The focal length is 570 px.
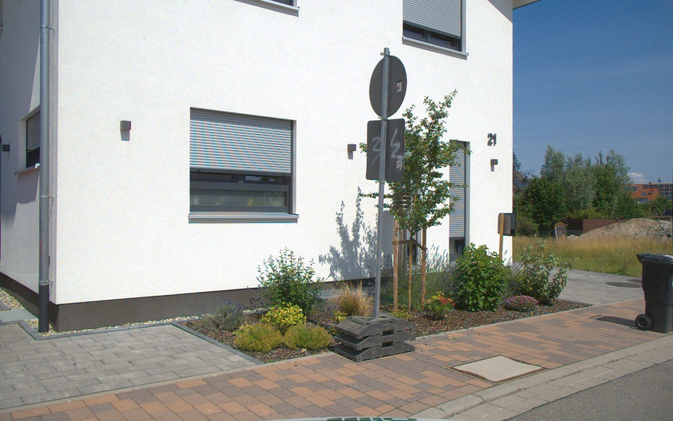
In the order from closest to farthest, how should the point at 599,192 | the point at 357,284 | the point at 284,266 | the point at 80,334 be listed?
the point at 80,334 < the point at 284,266 < the point at 357,284 < the point at 599,192

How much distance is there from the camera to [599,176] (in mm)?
67148

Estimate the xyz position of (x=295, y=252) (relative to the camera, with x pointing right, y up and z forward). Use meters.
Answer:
(-0.70, -0.65, 8.55)

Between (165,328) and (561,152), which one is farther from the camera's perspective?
(561,152)

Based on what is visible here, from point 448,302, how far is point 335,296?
1549 mm

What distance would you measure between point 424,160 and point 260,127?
2447 millimetres

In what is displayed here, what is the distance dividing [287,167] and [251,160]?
2.08 ft

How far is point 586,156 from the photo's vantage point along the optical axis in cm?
7000

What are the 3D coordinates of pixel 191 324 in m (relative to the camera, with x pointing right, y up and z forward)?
(-1.87, -1.39, 7.03)

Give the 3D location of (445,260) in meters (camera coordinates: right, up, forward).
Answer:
(1.59, -0.78, 8.69)

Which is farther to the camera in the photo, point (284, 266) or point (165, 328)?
point (284, 266)

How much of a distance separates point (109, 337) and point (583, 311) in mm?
6564

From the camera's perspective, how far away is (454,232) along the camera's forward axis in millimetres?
10911

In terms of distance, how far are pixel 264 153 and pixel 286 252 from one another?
1.42 m

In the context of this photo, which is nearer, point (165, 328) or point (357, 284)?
point (165, 328)

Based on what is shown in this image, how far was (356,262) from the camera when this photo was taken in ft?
30.3

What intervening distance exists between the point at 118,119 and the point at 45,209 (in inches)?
52.0

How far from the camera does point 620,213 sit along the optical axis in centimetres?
6753

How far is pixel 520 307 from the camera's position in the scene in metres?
8.37

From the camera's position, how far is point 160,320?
723cm

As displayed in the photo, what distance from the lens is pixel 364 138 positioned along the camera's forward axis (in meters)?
9.36

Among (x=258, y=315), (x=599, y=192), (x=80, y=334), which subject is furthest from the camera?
(x=599, y=192)

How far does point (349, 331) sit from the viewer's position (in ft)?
18.7
